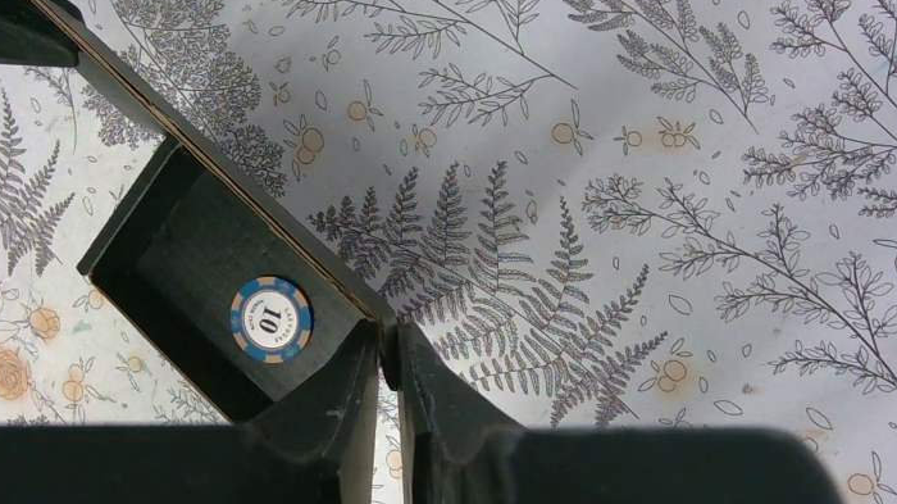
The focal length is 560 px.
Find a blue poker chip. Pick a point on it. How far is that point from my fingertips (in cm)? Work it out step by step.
Where the fingertips would meet: pixel (388, 332), depth ≈ 14.9 cm
Blue poker chip: pixel (271, 308), depth ≈ 25.4 cm
Forward = object depth − fingertip depth = 25.4 − 14.9 = 10.5 cm
Right of the fingertips ≈ -5.4 cm
Down from the fingertips ≈ 0.2 cm
Straight-line distance = √(forward² + right² + down²) = √(10.5² + (-5.4)² + 0.2²) = 11.8 cm
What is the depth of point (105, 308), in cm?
28.2
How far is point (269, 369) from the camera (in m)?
0.26
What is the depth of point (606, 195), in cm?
22.4
